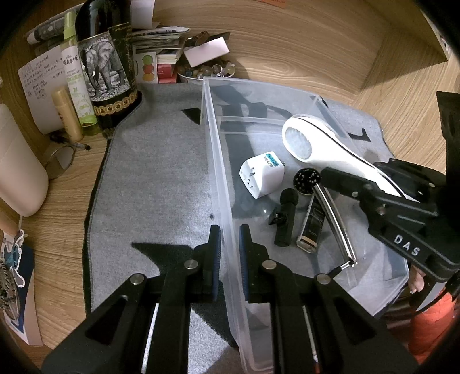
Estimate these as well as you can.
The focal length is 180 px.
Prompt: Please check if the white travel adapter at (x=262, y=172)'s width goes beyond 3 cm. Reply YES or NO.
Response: YES

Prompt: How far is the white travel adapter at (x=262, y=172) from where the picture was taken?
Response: 15.6 cm

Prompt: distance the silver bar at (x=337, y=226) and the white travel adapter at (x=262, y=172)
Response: 10.0 cm

